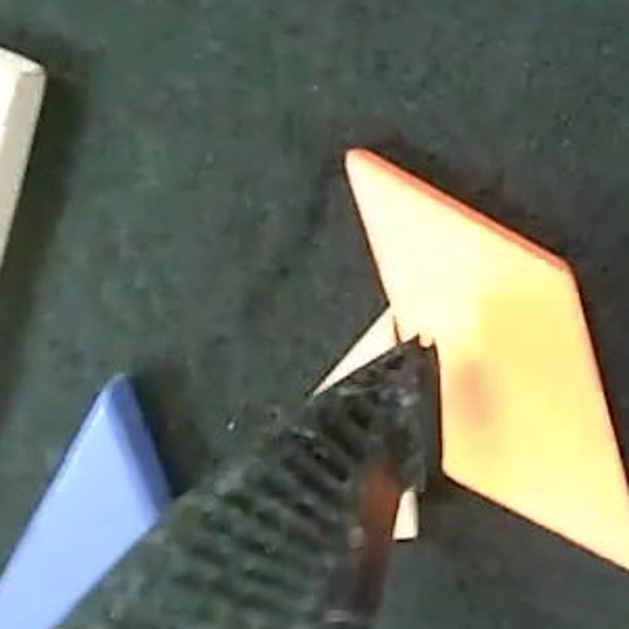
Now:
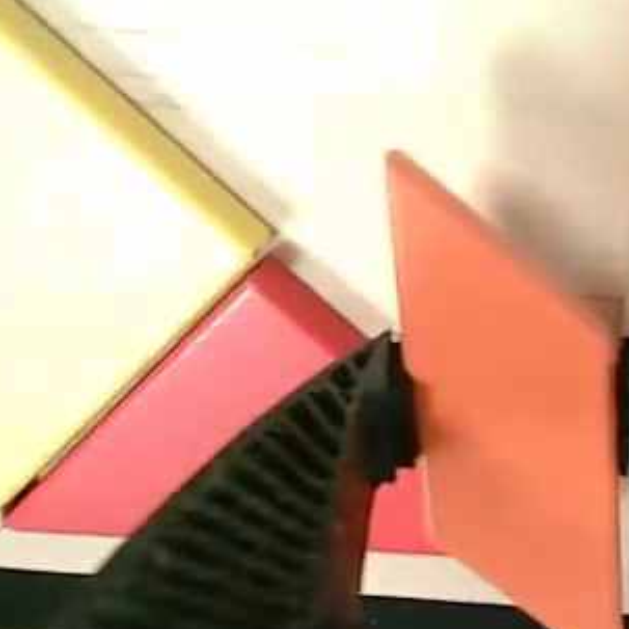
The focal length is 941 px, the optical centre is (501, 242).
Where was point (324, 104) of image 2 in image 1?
out of view
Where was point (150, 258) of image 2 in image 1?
out of view
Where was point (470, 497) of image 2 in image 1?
out of view
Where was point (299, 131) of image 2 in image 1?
out of view
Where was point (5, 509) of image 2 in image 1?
out of view
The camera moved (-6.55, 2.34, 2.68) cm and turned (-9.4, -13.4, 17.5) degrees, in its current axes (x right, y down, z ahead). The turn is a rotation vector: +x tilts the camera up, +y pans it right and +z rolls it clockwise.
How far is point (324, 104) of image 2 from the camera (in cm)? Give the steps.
Same point in image 1: out of view, so can't triangulate
Depth ≈ 12.5 cm
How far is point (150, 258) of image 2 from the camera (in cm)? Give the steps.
Same point in image 1: out of view, so can't triangulate
Depth ≈ 13.3 cm
